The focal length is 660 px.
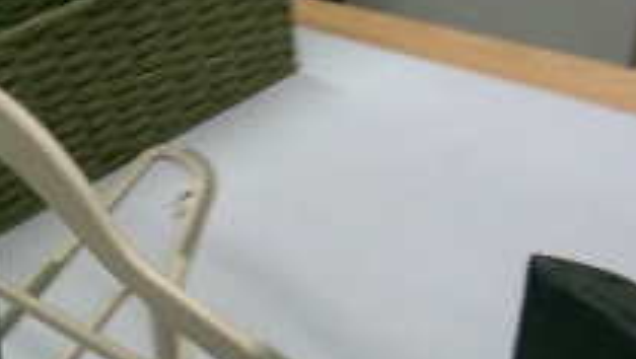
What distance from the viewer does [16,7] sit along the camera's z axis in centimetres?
61.4

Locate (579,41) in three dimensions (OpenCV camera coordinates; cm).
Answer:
(55.0, -29.1, 158.4)

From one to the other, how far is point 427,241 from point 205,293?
0.125 m

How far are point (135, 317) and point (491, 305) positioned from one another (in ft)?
0.588

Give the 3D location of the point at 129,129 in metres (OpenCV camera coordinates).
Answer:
(-0.132, -0.036, 0.454)

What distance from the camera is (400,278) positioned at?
0.354 meters

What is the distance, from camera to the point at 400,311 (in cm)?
33.3

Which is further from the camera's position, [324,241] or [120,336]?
[324,241]

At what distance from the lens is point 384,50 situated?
0.612 m

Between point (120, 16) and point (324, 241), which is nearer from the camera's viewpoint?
point (324, 241)

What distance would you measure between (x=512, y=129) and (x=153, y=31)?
0.243m

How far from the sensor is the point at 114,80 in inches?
17.07

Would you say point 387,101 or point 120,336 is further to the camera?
point 387,101

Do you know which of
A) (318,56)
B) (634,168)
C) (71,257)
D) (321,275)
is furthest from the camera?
(318,56)

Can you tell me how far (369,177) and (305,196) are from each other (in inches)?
1.66

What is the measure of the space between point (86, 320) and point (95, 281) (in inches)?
1.33

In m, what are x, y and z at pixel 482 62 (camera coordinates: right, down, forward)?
(0.129, -0.093, 0.582)

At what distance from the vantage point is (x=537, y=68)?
0.567 meters

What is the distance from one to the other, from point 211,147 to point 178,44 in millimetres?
75

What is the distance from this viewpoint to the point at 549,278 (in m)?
0.094

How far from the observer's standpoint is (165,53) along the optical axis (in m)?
0.456

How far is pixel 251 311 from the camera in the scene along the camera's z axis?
1.110 feet

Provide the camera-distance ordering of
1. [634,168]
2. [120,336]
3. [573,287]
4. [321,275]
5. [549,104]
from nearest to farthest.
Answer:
1. [573,287]
2. [120,336]
3. [321,275]
4. [634,168]
5. [549,104]
